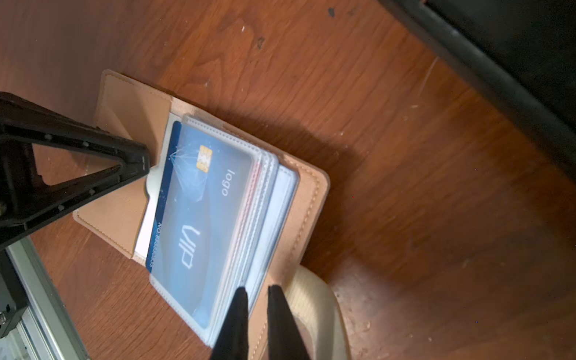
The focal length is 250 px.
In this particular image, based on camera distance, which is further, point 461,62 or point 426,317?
point 426,317

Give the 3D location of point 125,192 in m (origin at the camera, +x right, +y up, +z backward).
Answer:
(-0.111, -0.008, -0.158)

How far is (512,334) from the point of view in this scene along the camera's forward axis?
10.4 centimetres

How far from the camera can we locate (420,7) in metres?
0.067

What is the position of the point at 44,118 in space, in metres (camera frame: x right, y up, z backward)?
(-0.118, 0.028, -0.105)

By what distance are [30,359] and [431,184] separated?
1.300 ft

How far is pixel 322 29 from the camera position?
106mm

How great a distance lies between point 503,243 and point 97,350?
0.920 ft

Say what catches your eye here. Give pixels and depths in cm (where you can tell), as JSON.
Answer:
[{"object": "blue card", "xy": [201, 211], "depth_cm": 11.0}, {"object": "clear sleeves", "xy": [265, 189]}, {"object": "open card holder", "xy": [312, 189], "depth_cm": 9.7}]

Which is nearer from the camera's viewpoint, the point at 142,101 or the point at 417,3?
the point at 417,3

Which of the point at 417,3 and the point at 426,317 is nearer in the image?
the point at 417,3

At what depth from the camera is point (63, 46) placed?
6.49 inches

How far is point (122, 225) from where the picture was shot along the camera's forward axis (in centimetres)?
16.4

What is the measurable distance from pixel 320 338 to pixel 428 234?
5.6cm

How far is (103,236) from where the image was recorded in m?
0.172

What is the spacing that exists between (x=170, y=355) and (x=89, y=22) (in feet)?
0.737

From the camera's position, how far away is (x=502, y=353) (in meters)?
0.106

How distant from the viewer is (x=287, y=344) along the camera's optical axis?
0.069m
